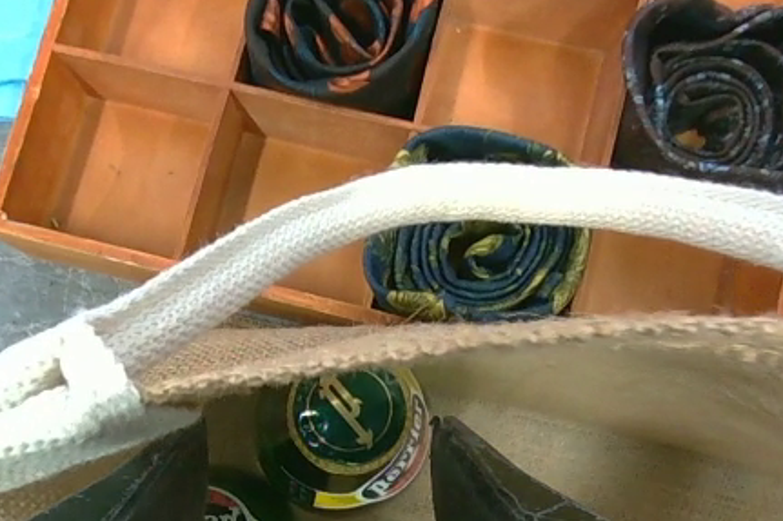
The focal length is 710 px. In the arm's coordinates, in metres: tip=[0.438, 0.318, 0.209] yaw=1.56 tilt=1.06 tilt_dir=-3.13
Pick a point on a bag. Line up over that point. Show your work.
Bag: at (631, 394)
Spot straight below the gripper: (335, 464)
Offset right in the picture ~ 0.113 m
Offset up in the picture ~ 0.023 m
Picture right, in the arm's axes = (cos(yaw), sin(yaw)) = (cos(1.56), sin(1.56)) = (0.011, 1.000)
Picture up, in the arm's axes = (-sin(yaw), cos(yaw)) = (-1.000, 0.011)
Move = offset right * picture right + offset up * picture up = 0.113 * (0.011, 1.000) + 0.023 * (-1.000, 0.011) = (-0.022, 0.113) m
Goal = tip + move = (0.438, 0.318) + (-0.022, 0.113) = (0.416, 0.431) m
Distance to move = sqrt((-0.022)**2 + 0.113**2) = 0.115 m
Lined up before moving (within 0.02 m)? 0.115 >= 0.02, so no
